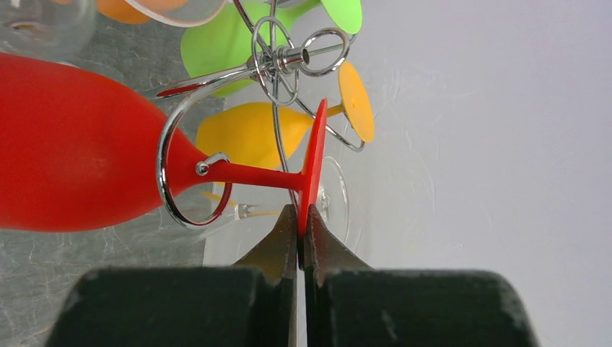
### If you stretched a string from pixel (x=133, y=271) straight to pixel (x=392, y=129), how long would it be, in inches? Reply in plain English.
It comes to 19.0 inches.

### what depth is pixel (x=461, y=35) at
I need it in inches. Reply in plain English.
The camera is 18.2 inches from pixel (x=461, y=35).

### i need the depth for pixel (x=368, y=202)
I need it in inches. Reply in plain English.
It's 18.8 inches away.

